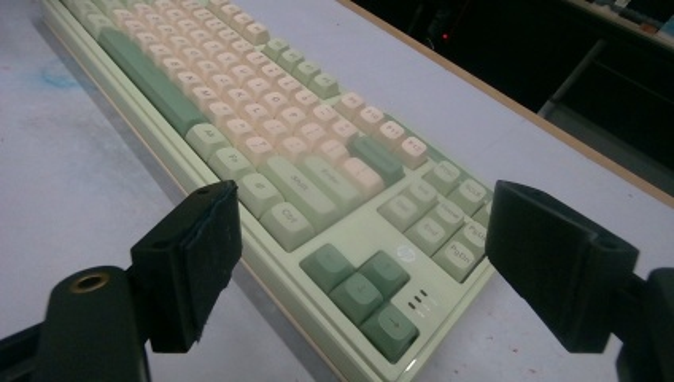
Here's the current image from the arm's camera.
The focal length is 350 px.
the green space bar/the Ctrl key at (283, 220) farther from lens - The green space bar
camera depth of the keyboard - 19.1 cm
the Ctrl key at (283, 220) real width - 2.2 cm
